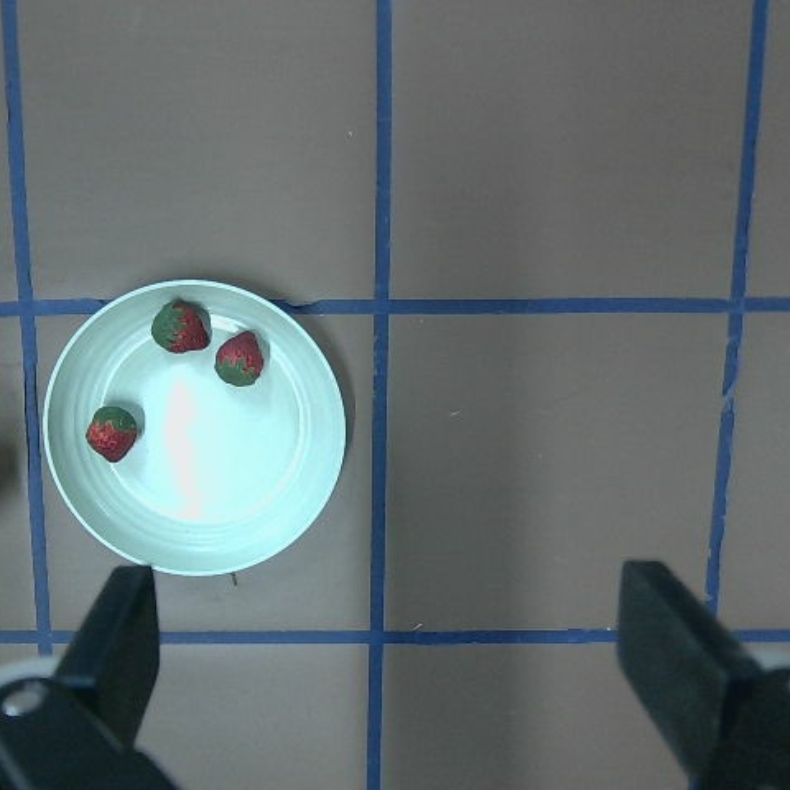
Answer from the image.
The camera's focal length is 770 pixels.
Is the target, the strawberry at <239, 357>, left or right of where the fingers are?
Left.
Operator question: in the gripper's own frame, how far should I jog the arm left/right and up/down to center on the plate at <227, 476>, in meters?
Left: 0.090 meters, then down: 0.094 meters.
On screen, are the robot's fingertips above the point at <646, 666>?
Yes.
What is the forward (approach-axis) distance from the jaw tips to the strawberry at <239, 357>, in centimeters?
Approx. 33.6 centimeters.
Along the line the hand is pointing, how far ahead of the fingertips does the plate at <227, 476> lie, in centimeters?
Approx. 35.5 centimeters.
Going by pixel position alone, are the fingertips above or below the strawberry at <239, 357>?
Below.
